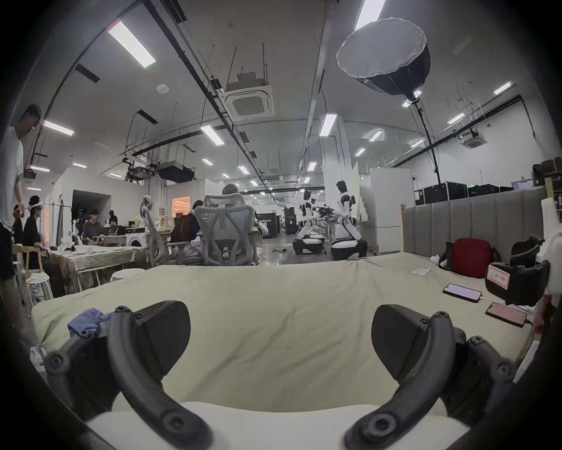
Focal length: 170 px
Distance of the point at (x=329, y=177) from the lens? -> 18.8 ft
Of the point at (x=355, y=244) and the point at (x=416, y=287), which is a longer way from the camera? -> The point at (x=355, y=244)
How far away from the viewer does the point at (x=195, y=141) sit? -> 18.9 ft
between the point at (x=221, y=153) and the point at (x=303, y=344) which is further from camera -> The point at (x=221, y=153)
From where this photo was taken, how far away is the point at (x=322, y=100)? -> 14.3 ft
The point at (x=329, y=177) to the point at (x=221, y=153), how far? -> 15.6 ft
